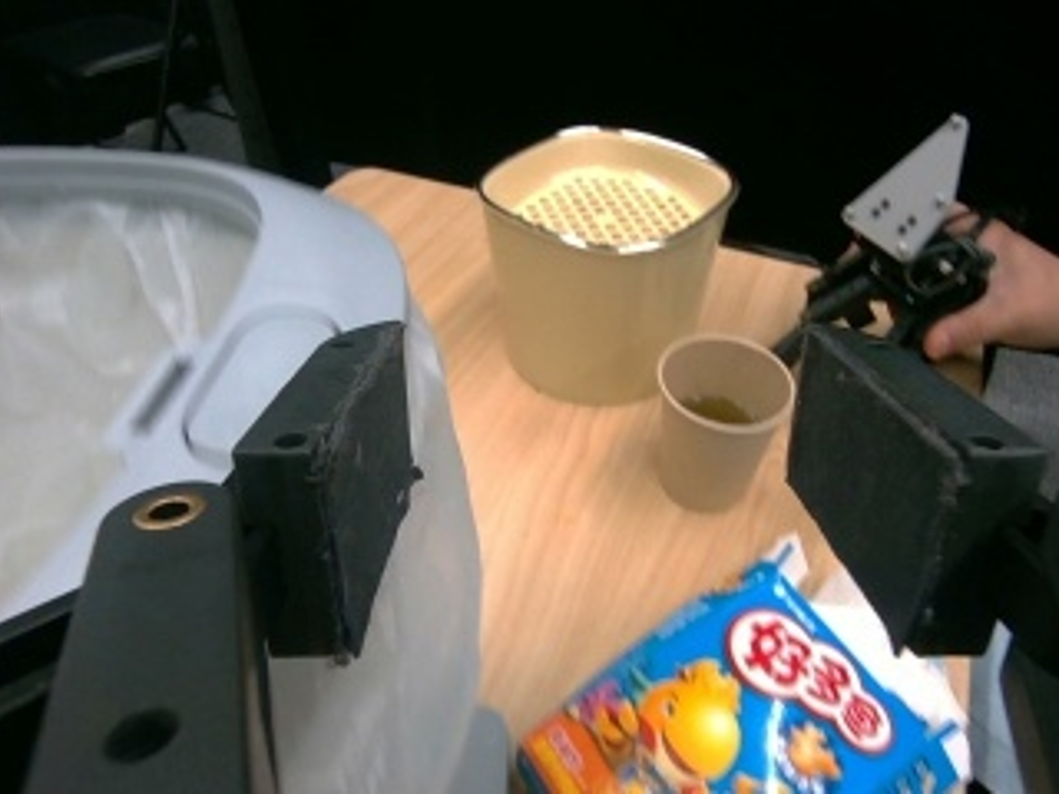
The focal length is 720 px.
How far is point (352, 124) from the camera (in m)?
1.66
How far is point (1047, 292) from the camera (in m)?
0.43
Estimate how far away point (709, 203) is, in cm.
46.2
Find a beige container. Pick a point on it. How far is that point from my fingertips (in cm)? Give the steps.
Where the fingertips would meet: at (616, 410), depth ≈ 11.2 cm
Beige container: at (607, 203), depth ≈ 48.0 cm
Forward = object depth − fingertip depth = 48.0 − 11.2 = 36.8 cm
Right of the fingertips ≈ 2.6 cm
Down from the fingertips ≈ -13.2 cm
Distance = √(forward² + right² + down²) = √(36.8² + 2.6² + (-13.2)²) = 39.2 cm
